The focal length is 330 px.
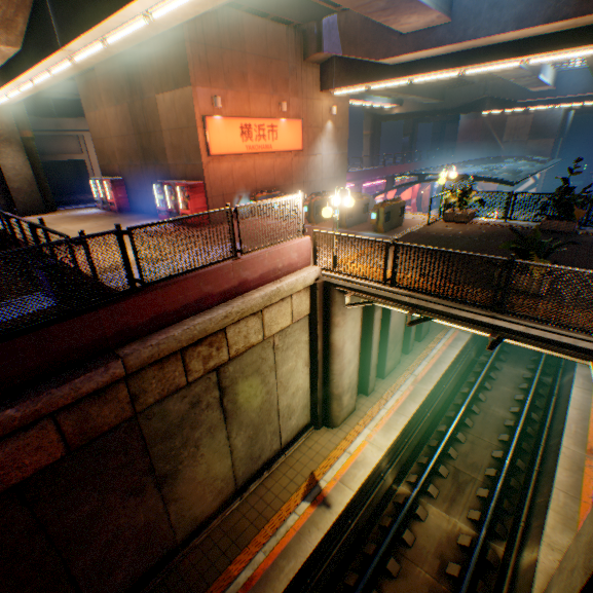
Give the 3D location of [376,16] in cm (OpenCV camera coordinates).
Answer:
(303, -1061, 1305)

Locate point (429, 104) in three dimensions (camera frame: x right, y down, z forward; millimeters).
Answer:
(16984, -24626, 43784)

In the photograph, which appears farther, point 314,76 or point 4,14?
point 314,76

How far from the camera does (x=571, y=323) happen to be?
636 centimetres

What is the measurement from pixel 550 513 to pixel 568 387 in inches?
304

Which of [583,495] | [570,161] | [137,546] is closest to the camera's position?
[137,546]

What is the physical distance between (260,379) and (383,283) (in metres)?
4.36

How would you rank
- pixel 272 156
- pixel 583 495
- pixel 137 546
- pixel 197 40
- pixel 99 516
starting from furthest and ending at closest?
pixel 272 156
pixel 197 40
pixel 583 495
pixel 137 546
pixel 99 516

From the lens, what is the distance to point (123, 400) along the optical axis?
6206mm

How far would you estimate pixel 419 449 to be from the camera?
13.0 m

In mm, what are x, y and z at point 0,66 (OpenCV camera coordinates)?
(-12105, -9377, 13527)

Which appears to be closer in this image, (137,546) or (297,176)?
(137,546)

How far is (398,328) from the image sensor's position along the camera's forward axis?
1458 cm

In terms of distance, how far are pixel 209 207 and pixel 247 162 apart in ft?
10.7

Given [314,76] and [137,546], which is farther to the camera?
[314,76]

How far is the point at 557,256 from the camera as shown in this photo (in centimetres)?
1032

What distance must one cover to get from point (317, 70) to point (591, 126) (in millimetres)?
91590

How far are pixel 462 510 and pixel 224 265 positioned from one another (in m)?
10.8

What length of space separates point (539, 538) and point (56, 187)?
1733 inches

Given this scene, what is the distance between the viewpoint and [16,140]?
20.0 meters

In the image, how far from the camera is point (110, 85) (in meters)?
18.3

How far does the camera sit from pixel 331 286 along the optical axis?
996 cm

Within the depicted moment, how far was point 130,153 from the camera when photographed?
19.4 metres
